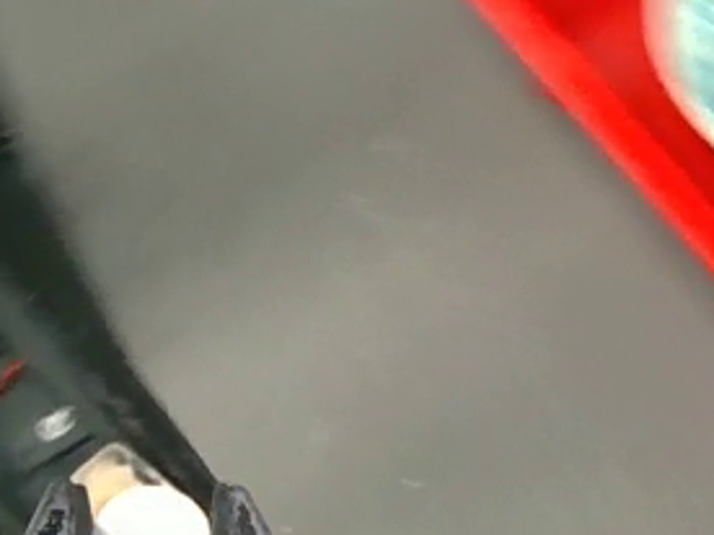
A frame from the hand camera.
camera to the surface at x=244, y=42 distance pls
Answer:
approximately 0.586 m
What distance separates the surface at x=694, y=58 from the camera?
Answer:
approximately 0.491 m
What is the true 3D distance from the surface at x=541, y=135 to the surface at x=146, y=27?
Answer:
approximately 0.242 m
